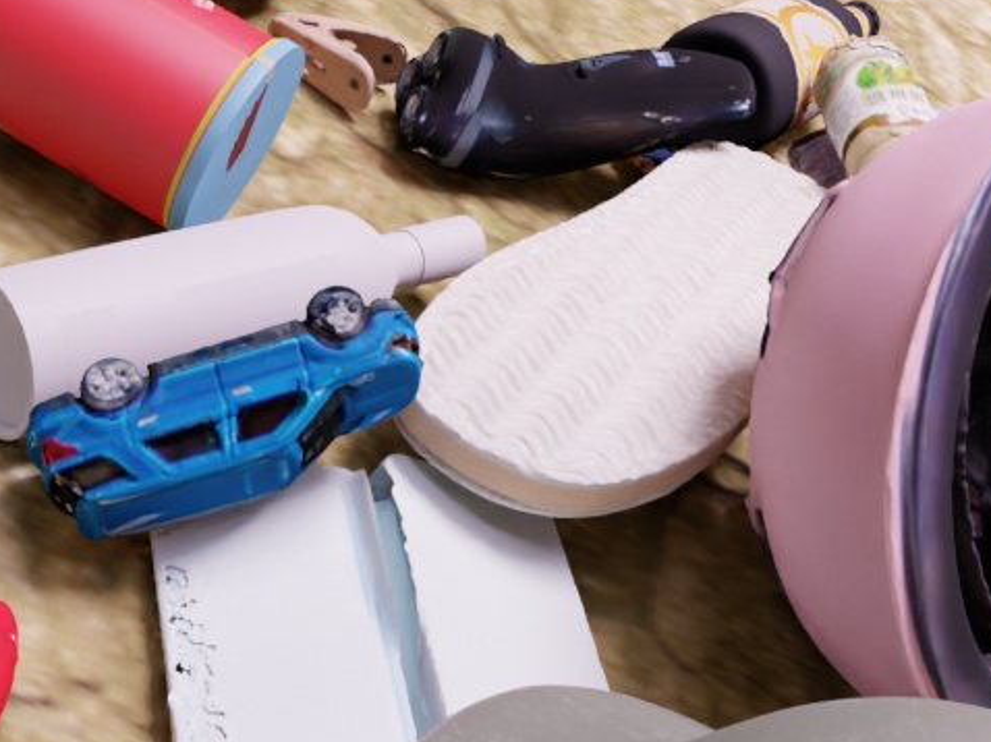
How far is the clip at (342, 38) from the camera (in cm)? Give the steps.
Opposite edges: (279, 15), (399, 79)
Real size ≈ 5.6 cm
Size in the image = √((399 - 279)² + (79 - 15)²) = 136 px
Focal length ≈ 1900 px
Distance from the camera = focal length · real size / size in the image = 1900 · 5.6 / 136 = 78.2 cm
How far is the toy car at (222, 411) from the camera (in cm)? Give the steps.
Opposite edges: (39, 474), (419, 351)
Real size ≈ 11.8 cm
Size in the image = √((419 - 39)² + (474 - 351)²) = 399 px
Distance from the camera = focal length · real size / size in the image = 1900 · 11.8 / 399 = 56.2 cm
